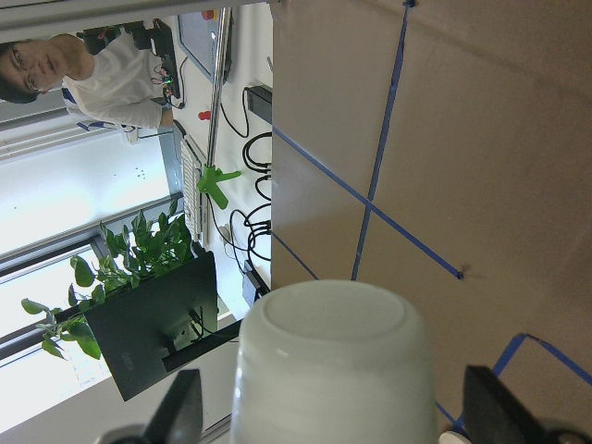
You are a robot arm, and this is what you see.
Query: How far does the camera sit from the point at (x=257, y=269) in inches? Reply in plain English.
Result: It's about 47.2 in away.
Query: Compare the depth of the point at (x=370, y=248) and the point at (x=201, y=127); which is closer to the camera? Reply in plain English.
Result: The point at (x=370, y=248), by the look of it.
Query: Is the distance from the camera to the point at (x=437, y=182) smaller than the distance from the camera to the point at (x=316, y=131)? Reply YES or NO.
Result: YES
